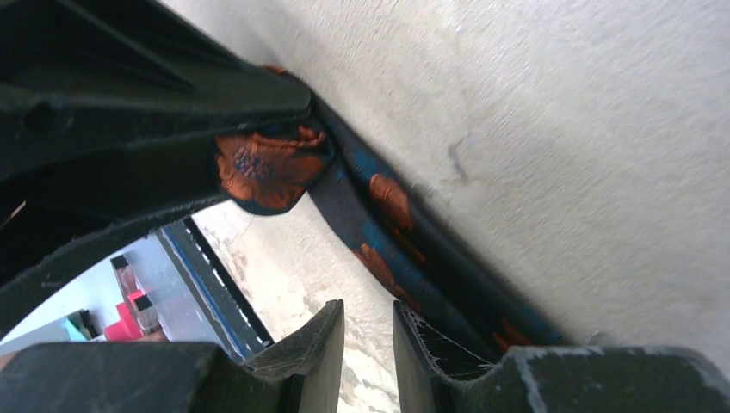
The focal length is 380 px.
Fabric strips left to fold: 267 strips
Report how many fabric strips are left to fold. 267 strips
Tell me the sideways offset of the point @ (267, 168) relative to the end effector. Left: 3.4 cm.
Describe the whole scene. Black gripper parts reach in from the upper left and the bottom edge over a pale, speckled surface. A dark strip of fabric with an orange floral pattern runs diagonally across it, with one end at the upper-left gripper part. At the lower left is a pale container area with small items, including something bright pink.
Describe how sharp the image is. The image is somewhat soft and lacks crisp fine detail.
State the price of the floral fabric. Can't tell from the photo.
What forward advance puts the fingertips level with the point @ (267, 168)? About 2.3 cm.
